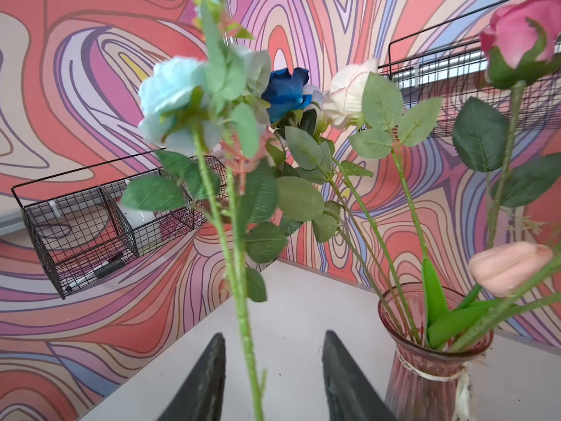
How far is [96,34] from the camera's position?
1.509 ft

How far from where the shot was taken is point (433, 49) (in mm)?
420

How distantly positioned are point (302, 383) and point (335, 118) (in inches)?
16.78

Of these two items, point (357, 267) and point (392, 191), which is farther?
point (357, 267)

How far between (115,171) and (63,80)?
0.581ft

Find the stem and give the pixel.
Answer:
[245,328]

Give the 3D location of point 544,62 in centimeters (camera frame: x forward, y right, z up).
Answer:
(18.7, 19.8, 10.4)

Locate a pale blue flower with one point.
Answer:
[172,98]

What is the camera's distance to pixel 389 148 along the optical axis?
0.906 ft

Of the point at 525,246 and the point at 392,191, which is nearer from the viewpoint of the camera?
the point at 525,246

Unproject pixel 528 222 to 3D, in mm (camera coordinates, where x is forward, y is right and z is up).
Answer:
(416, 416, -19)

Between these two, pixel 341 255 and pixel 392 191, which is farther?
pixel 341 255

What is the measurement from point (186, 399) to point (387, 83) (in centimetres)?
30.3

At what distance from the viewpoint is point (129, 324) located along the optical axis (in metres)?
0.556

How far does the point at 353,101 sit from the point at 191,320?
673mm

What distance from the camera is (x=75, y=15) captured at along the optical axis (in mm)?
433

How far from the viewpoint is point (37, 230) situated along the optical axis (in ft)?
1.335

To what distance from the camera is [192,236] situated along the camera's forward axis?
656 mm

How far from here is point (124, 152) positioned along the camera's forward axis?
0.515 metres
